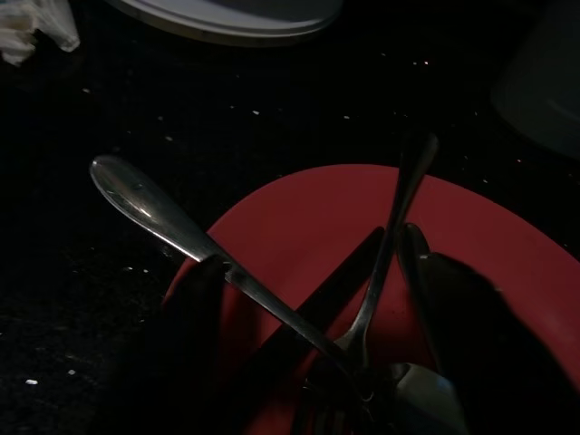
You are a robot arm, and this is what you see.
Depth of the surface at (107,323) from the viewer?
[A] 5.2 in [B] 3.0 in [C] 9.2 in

[A] 5.2 in

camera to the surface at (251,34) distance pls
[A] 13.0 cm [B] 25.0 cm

[B] 25.0 cm

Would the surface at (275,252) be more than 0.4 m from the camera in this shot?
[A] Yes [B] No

[B] No

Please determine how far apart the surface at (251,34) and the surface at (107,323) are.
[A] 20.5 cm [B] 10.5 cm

[A] 20.5 cm

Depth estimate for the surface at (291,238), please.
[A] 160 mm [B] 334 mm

[A] 160 mm

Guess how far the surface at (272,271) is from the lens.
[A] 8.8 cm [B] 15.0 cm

[B] 15.0 cm

